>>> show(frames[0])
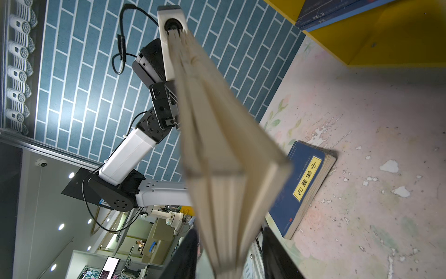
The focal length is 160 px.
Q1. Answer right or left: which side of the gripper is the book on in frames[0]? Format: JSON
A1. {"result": "right"}

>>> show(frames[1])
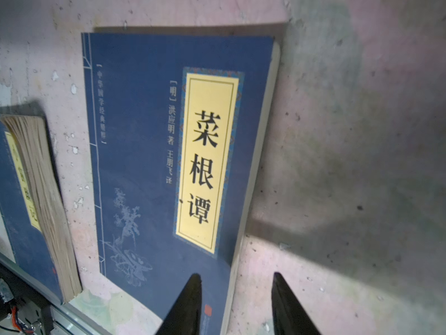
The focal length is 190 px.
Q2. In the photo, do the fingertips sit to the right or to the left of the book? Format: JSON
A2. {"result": "right"}

